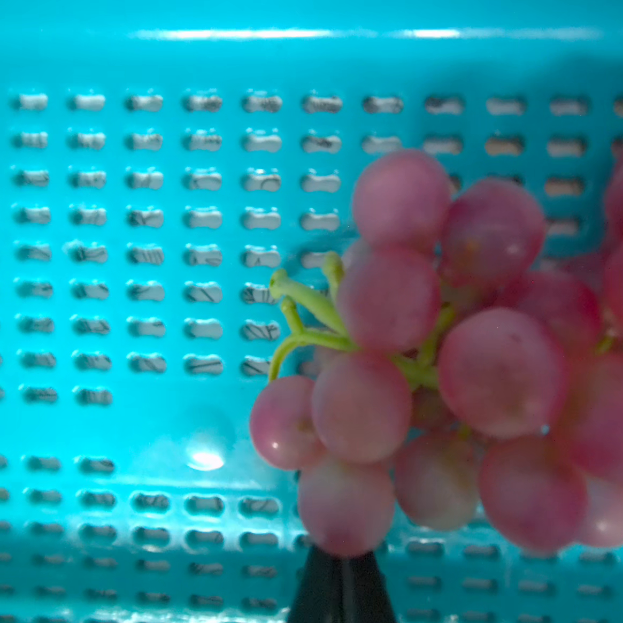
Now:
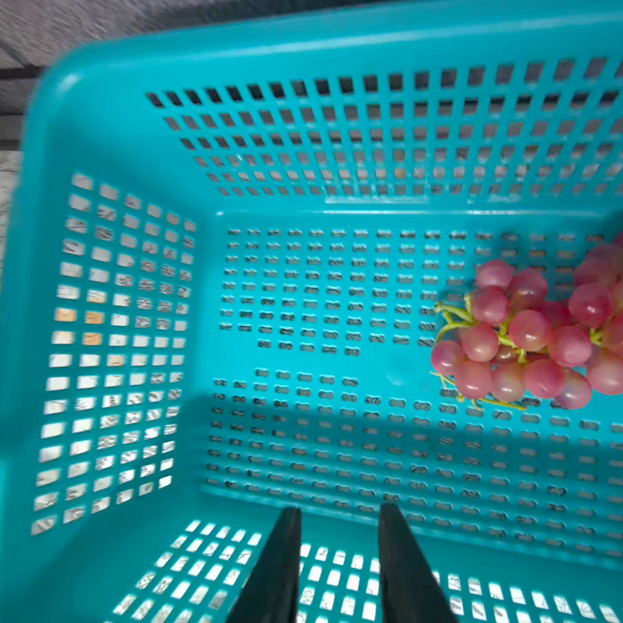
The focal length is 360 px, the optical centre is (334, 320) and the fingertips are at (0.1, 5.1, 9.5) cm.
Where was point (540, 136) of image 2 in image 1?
out of view
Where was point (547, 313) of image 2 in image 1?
[543, 311]
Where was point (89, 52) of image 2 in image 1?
out of view
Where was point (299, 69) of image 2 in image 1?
out of view
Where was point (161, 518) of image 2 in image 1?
out of view
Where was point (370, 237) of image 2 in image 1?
[111, 111]
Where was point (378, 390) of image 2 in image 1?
[163, 480]
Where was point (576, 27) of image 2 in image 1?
out of view
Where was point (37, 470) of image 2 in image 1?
out of view
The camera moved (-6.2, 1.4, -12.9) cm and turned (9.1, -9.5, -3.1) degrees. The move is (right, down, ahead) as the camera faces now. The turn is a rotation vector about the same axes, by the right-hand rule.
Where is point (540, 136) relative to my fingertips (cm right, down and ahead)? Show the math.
Match in image 1: out of view, so can't triangulate
Estimated depth ≈ 16.9 cm
Right of the camera ≈ 9.7 cm
Down from the camera ≈ -8.1 cm
Offset = (right, down, depth) - fingertips = (9.7, -8.1, 16.9) - (0.1, 5.1, 9.5) = (9.6, -13.2, 7.4) cm
Is that point where the fingertips would close? no
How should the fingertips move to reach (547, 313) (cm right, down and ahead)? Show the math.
Match in image 1: (543, 311)
Lens distortion: small
Without the rotation = (543, 311) rotated by (-9.1, 9.5, 3.1) degrees = (634, 386)
Disparity in x = 634 - 547 = 87 px
Pixels from centre = 634 - 334 = 300 px
Depth = (focal length · move right - pixels from centre · move ahead) / disparity = (360 · (-6.2) - 300 · (-12.9)) / 87 = (-2232 - (-3870)) / 87 = 1638 / 87 = 18.8 cm
Right of the camera = (x - centre x) · depth / focal length = (547 - 334) · 18.8 / 360 = 11.1 cm
Down from the camera = (y - centre y) · depth / focal length = (313 - 320) · 18.8 / 360 = -0.4 cm
Offset = (right, down, depth) - fingertips = (11.1, -0.4, 18.8) - (0.1, 5.1, 9.5) = (11.0, -5.5, 9.3) cm
Is that point where the fingertips would close? no
